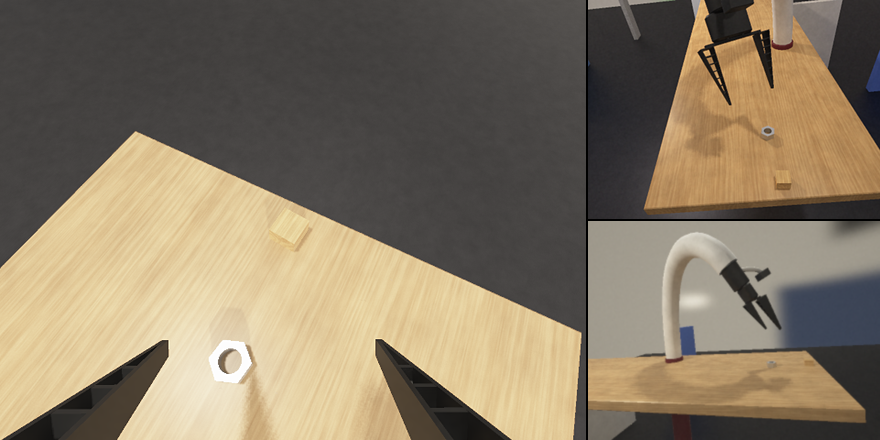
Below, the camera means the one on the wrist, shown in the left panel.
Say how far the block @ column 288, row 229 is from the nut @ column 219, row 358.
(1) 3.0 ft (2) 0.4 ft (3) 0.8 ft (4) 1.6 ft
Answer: 2
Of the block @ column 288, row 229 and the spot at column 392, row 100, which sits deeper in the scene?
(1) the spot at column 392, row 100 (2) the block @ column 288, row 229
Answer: 1
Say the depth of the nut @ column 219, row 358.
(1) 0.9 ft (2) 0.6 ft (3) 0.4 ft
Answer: 1
